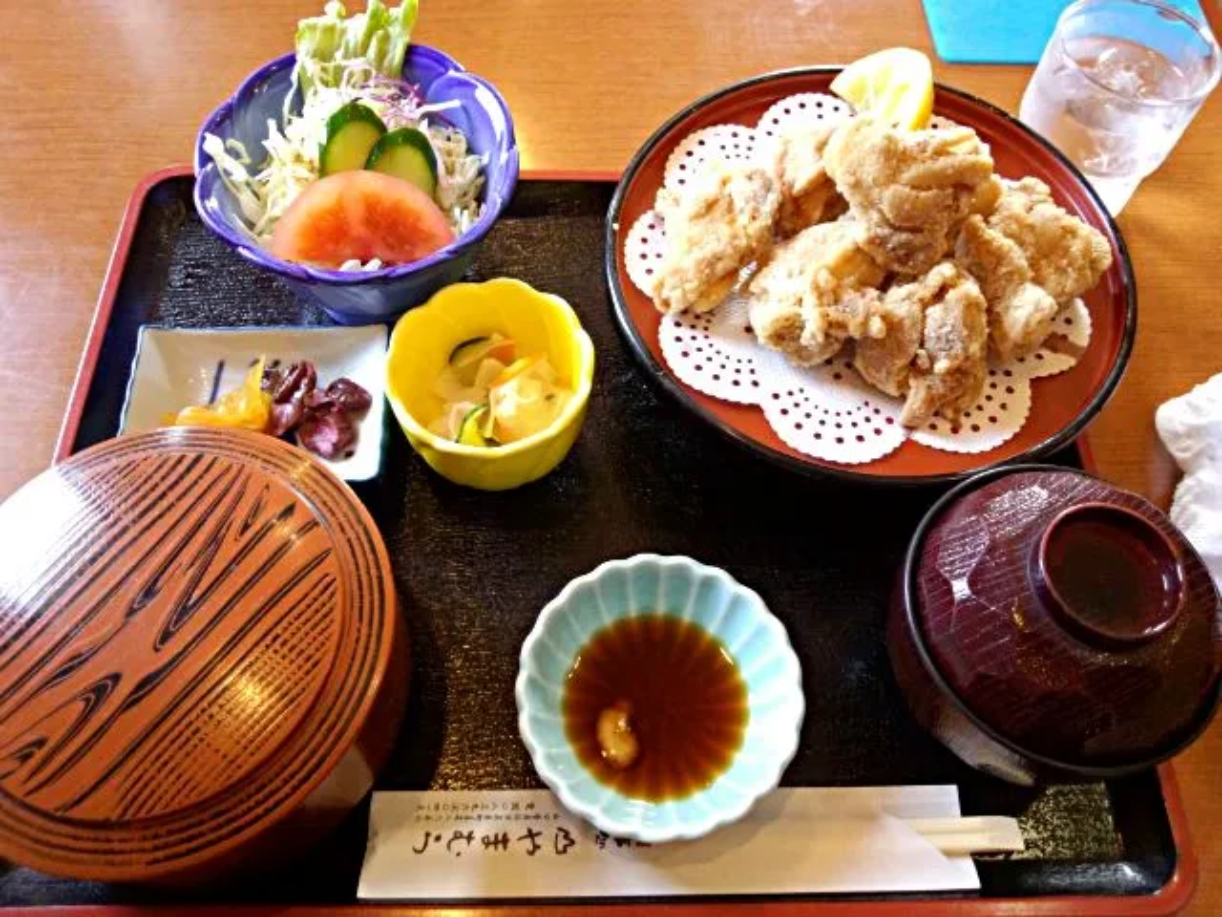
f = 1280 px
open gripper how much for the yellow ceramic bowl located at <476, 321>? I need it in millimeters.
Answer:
About 76 mm.
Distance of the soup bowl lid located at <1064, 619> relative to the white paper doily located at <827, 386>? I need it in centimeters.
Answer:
Best guess: 14.3 cm.
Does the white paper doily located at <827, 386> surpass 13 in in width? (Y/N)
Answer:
N
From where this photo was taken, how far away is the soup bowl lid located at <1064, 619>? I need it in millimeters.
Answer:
Approximately 362 mm.
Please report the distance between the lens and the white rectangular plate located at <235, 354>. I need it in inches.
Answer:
Depth: 18.8 in.
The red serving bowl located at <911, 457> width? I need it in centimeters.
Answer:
Just about 20.9 cm.
